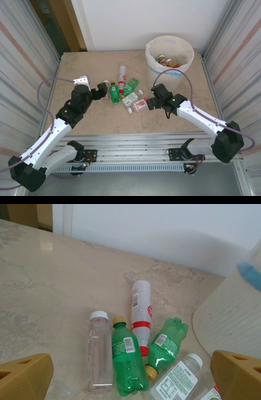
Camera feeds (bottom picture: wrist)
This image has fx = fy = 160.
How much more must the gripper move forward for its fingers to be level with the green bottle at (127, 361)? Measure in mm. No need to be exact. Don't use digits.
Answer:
one hundred fifty-one millimetres
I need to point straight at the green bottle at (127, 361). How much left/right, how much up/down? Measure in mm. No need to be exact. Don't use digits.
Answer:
five millimetres to the left / one hundred sixty-two millimetres down
